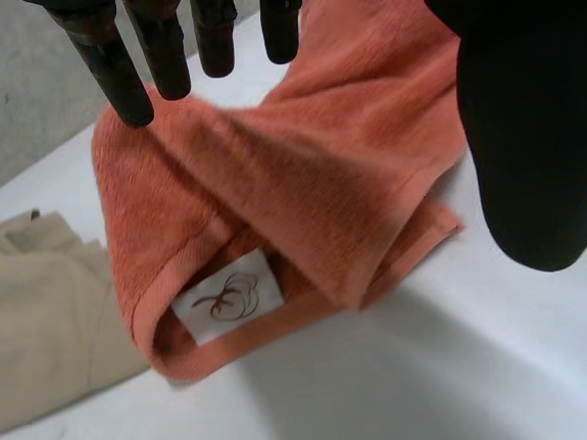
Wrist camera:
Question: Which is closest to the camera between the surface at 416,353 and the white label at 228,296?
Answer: The surface at 416,353

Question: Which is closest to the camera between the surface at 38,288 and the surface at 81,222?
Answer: The surface at 38,288

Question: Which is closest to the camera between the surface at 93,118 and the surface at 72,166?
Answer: The surface at 72,166

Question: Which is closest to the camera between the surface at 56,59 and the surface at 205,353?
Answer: The surface at 205,353

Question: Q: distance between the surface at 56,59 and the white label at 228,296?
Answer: 62.8 cm

